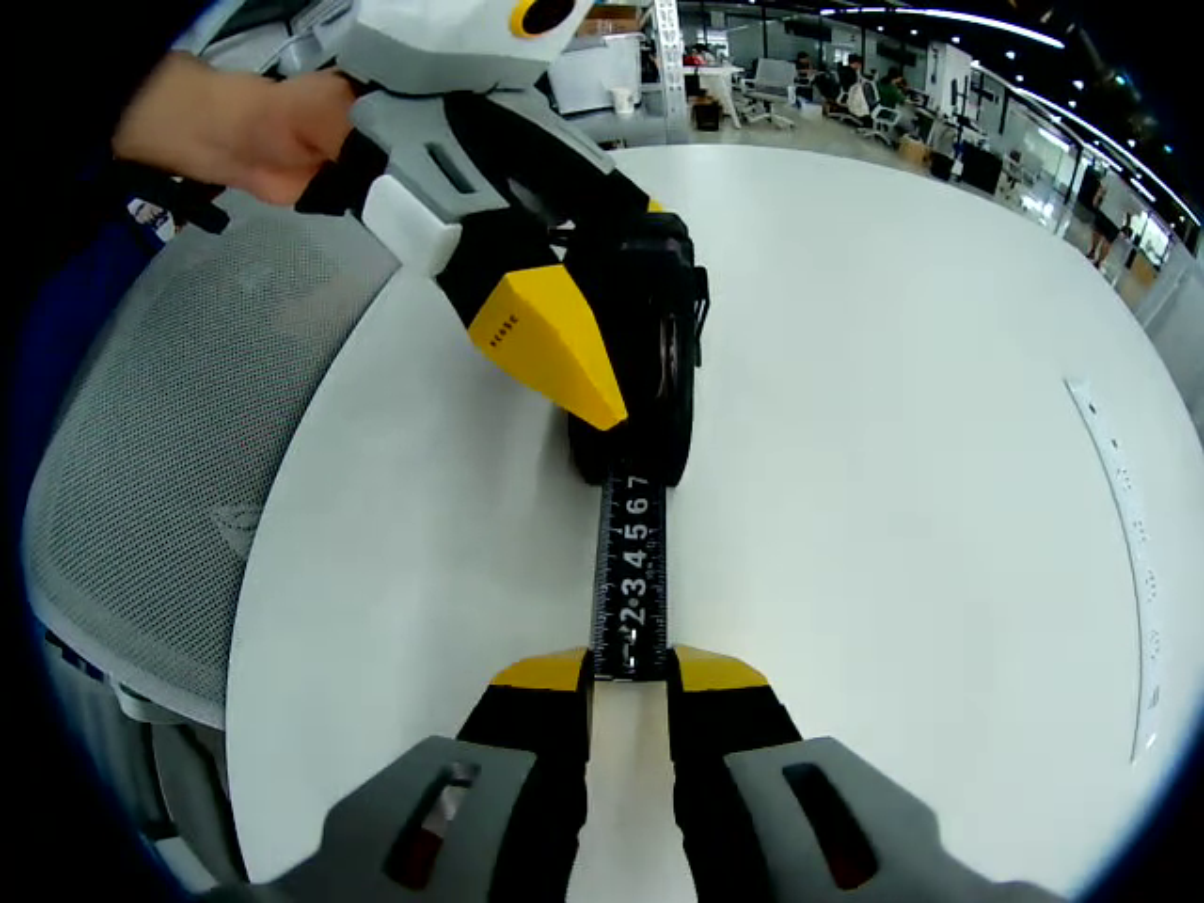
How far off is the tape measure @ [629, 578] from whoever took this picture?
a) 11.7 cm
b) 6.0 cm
a) 11.7 cm
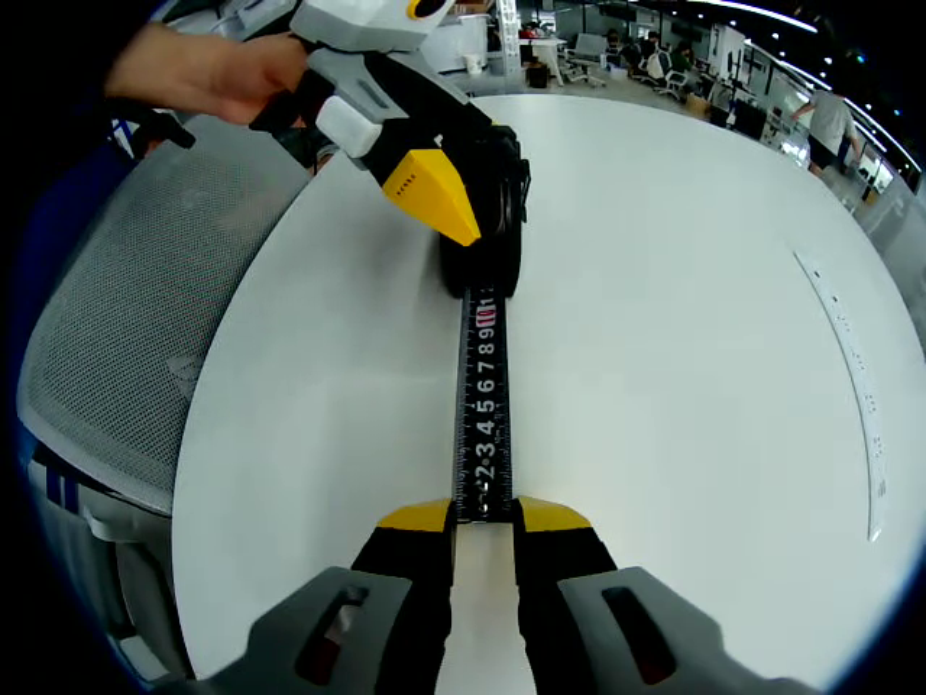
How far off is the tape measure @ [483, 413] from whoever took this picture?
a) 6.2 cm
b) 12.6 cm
b) 12.6 cm
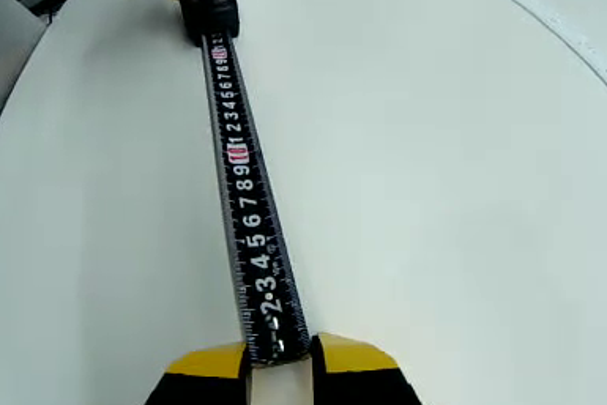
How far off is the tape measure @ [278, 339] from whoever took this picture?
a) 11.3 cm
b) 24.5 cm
a) 11.3 cm
